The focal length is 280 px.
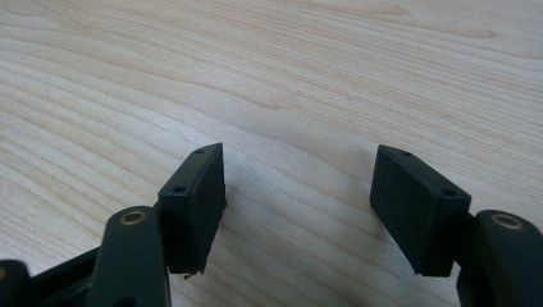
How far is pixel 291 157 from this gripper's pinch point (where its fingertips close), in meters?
0.009

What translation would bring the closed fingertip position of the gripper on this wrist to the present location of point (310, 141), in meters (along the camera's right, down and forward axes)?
(0.009, -0.012, 0.011)

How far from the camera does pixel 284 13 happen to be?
16.4 cm

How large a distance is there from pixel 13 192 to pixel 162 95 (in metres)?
0.07

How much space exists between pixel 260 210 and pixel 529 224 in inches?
3.07

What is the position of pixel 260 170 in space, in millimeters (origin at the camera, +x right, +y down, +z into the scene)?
(-4, 7, 117)

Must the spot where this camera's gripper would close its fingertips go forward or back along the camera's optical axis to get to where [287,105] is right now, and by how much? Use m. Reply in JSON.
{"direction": "forward", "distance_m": 0.020}

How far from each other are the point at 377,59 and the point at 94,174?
0.478ft

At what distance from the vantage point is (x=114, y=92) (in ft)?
0.45

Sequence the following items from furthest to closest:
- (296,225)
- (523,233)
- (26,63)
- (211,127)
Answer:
(26,63) → (211,127) → (296,225) → (523,233)

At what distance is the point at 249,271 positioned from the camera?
9.9cm

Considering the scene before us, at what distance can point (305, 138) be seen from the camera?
0.12 m

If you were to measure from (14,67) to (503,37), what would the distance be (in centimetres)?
26.4

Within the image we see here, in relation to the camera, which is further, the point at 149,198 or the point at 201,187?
the point at 149,198

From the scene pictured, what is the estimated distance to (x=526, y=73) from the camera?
14.0 centimetres

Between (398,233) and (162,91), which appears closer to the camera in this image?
(398,233)

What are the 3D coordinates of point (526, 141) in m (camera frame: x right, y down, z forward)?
(0.113, -0.005, 0.122)

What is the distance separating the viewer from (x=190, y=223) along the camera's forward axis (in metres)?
0.07

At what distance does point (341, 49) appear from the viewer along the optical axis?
15.0 cm

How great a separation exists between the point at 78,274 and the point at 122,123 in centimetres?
8.3

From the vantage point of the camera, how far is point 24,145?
0.407ft

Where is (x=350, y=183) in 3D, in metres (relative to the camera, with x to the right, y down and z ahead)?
(0.032, 0.012, 0.114)

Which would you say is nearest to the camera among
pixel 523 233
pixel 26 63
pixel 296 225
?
pixel 523 233

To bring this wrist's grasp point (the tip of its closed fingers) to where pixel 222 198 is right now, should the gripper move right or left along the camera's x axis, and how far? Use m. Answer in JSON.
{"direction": "left", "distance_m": 0.027}

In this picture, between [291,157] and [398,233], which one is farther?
[291,157]

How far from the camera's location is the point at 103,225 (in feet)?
0.35

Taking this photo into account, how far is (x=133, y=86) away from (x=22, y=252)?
0.08 m
